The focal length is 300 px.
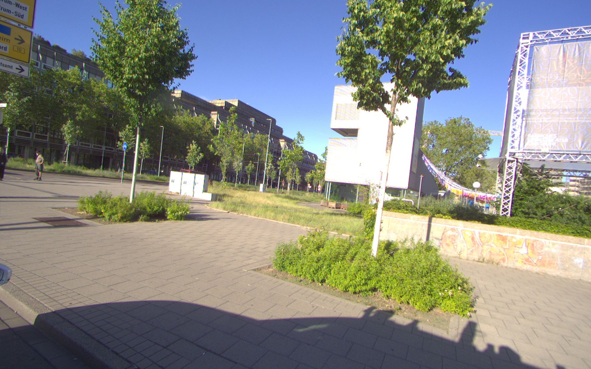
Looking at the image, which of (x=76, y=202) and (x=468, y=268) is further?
(x=76, y=202)

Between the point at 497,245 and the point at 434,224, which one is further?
the point at 434,224

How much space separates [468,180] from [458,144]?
7.56 metres

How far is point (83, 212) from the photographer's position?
27.6 ft

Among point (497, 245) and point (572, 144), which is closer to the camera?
point (497, 245)

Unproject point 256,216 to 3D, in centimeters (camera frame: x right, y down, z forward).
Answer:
(-150, 84, 1147)

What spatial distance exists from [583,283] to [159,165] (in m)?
76.8

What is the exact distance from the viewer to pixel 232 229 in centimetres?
821

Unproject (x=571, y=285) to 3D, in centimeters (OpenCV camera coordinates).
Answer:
(567, 185, 628)

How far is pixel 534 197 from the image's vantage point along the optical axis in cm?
1364

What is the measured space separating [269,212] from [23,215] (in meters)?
7.07

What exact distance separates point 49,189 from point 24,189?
55.2 inches

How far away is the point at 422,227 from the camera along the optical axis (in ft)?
27.6

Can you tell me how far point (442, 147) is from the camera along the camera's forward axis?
69174mm

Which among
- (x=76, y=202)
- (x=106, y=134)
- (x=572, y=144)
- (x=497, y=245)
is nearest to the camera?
(x=497, y=245)

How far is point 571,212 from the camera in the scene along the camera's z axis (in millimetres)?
12314

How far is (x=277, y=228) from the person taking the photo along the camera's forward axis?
9.31 metres

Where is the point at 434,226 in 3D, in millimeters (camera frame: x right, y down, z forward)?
(3741, 884, 8266)

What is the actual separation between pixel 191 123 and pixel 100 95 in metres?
20.9

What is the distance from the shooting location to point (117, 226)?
275 inches

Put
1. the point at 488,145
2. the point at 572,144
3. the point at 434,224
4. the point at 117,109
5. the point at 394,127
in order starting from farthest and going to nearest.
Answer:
1. the point at 488,145
2. the point at 117,109
3. the point at 572,144
4. the point at 434,224
5. the point at 394,127

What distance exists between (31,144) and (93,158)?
16.6 meters

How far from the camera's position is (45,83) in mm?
47196
